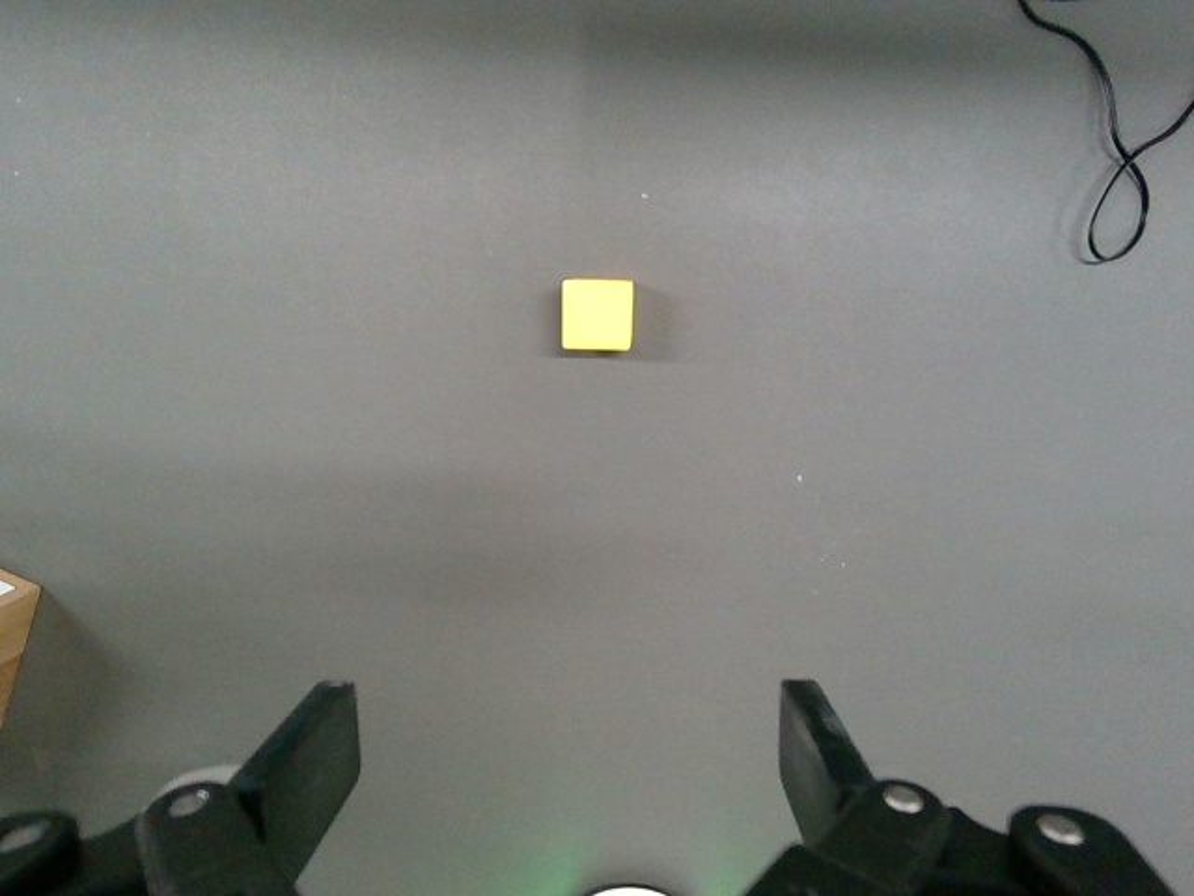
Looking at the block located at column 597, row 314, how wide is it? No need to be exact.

Approx. 5 cm.

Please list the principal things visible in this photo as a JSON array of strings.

["yellow cube", "black cable", "wooden object", "black gripper fingers", "grey surface"]

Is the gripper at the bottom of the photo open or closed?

It is open.

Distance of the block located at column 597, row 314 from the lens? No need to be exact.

Approx. 53 cm.

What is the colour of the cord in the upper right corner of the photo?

Black.

